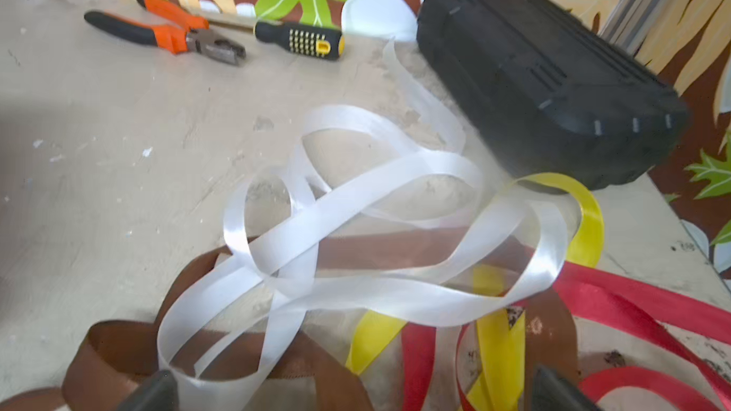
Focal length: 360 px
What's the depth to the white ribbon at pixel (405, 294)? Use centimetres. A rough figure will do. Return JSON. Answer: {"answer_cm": 19}
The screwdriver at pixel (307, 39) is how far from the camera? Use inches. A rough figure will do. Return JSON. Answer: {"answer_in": 14}
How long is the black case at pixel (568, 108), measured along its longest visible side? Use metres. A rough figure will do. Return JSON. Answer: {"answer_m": 0.25}
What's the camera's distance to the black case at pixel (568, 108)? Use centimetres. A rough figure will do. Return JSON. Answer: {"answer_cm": 24}
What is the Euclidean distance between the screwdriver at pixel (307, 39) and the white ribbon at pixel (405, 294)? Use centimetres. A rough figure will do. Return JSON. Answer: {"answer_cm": 26}
